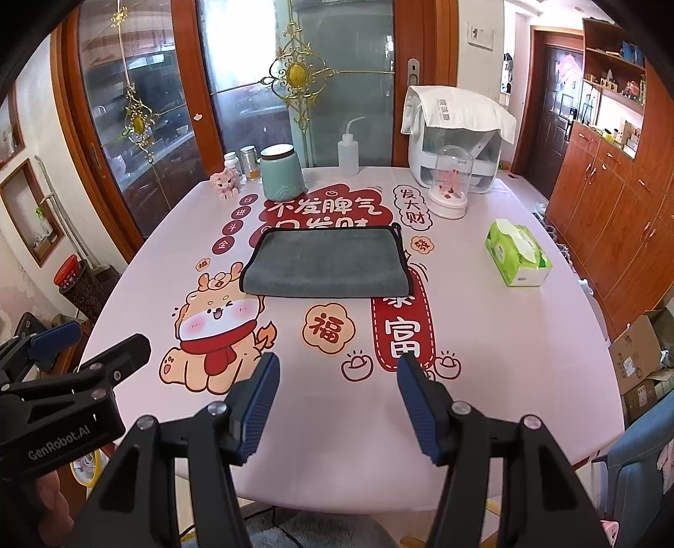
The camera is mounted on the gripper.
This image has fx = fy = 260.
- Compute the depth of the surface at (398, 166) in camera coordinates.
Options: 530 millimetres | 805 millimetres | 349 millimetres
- 805 millimetres
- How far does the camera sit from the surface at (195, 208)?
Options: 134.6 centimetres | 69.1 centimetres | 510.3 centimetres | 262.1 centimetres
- 69.1 centimetres
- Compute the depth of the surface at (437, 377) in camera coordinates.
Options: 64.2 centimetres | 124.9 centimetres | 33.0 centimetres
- 33.0 centimetres
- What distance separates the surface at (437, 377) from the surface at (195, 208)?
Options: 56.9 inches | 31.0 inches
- 31.0 inches
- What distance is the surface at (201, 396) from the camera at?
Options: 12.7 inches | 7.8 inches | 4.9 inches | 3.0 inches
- 12.7 inches
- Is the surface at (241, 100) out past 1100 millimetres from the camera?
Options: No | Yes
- No
